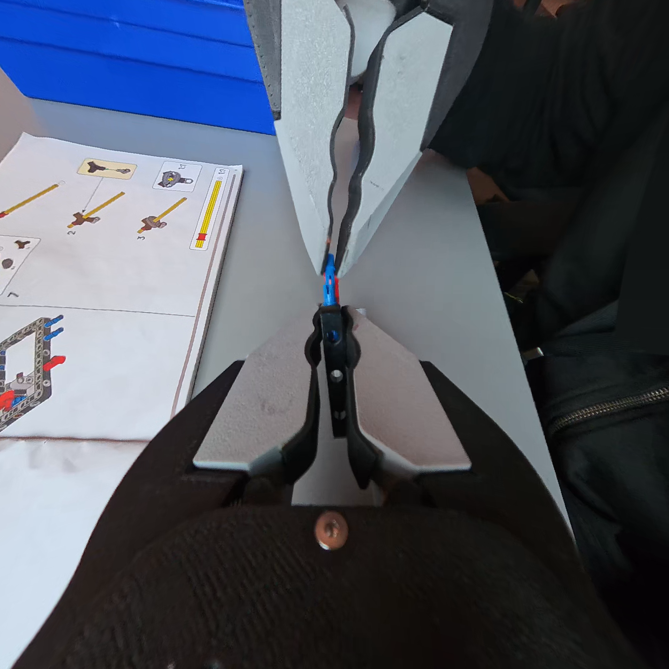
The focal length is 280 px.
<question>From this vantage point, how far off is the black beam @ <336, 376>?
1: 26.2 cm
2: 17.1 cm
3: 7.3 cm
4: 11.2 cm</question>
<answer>4</answer>
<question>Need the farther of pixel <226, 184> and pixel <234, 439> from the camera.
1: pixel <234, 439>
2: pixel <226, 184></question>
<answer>2</answer>
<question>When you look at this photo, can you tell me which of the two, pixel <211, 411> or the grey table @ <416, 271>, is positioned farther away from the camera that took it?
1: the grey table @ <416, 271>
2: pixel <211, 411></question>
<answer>1</answer>
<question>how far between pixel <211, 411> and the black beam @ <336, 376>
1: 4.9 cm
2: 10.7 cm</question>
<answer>1</answer>
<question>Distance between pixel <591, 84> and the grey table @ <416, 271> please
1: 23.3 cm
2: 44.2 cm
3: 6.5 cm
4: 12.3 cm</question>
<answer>1</answer>
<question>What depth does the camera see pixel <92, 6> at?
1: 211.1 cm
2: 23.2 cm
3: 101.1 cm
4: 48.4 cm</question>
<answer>2</answer>
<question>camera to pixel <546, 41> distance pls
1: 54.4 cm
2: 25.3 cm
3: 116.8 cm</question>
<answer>2</answer>
